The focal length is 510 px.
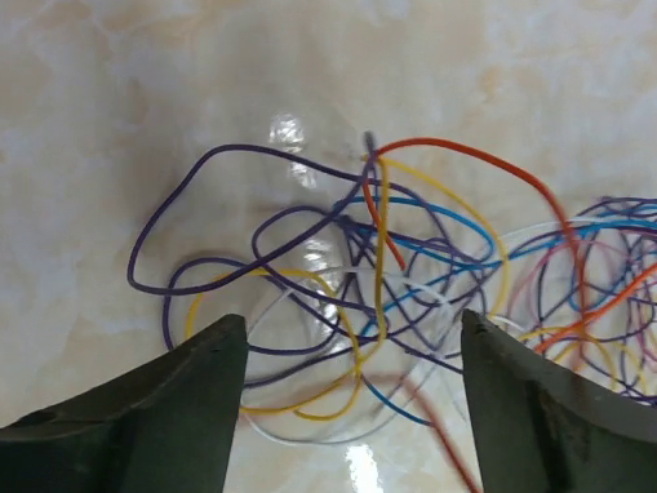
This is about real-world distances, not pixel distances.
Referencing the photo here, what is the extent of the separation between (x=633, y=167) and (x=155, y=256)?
9.66 inches

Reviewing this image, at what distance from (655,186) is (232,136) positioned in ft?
0.784

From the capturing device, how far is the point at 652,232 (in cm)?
27.8

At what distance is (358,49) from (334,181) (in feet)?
0.161

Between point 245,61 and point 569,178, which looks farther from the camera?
point 569,178

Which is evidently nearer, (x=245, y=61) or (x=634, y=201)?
(x=245, y=61)

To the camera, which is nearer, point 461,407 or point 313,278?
point 313,278

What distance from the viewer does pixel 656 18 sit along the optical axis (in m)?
0.256

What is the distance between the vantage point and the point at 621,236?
268 millimetres

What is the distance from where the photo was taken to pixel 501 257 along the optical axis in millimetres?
231

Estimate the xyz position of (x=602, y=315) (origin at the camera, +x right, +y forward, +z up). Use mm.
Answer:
(150, 269, -38)

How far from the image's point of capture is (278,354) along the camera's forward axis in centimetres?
19.0

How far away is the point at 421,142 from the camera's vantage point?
0.205 metres

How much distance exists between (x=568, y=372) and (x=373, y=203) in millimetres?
115

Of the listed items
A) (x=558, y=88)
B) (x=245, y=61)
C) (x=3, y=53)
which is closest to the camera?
(x=3, y=53)

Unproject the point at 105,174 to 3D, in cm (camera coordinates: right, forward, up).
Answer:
(-6.8, 15.7, 2.2)

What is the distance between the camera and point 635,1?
24.8cm

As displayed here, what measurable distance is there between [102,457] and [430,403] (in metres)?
0.182

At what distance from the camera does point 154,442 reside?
0.081m

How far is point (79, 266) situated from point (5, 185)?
3.0 cm

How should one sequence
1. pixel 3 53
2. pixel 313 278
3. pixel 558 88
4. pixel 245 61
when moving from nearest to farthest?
pixel 3 53, pixel 245 61, pixel 313 278, pixel 558 88

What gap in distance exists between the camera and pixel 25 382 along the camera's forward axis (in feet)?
0.509

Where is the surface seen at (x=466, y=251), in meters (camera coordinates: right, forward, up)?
(0.061, 0.222, -0.002)
